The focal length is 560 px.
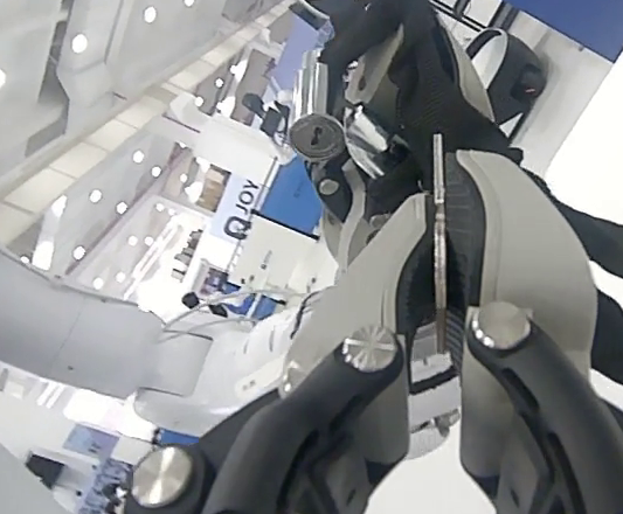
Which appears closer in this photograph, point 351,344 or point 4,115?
point 351,344

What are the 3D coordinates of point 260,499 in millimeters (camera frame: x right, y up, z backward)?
(-5, -28, -70)

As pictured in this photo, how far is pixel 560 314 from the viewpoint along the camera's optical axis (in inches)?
3.80

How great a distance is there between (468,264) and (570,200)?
1.773 feet

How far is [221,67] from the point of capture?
20.304 ft

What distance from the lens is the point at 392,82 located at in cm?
18.7

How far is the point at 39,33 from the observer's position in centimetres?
482.3

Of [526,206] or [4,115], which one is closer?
[526,206]

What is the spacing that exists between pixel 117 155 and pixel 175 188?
642 millimetres

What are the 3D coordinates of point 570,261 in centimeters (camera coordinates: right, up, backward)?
(4.9, -0.1, -9.9)

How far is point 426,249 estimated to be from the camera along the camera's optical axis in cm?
11.1

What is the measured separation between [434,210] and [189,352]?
44.4cm

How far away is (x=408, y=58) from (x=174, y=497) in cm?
15.2

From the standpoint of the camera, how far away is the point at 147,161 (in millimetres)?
6028

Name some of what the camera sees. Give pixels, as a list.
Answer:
- key [437, 173]
- keyhole [317, 134]

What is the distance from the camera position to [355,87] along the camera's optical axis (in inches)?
7.75

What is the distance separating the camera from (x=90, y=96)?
18.595 feet

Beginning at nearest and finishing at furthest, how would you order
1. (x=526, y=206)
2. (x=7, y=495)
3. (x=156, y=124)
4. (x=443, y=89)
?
(x=526, y=206), (x=443, y=89), (x=7, y=495), (x=156, y=124)
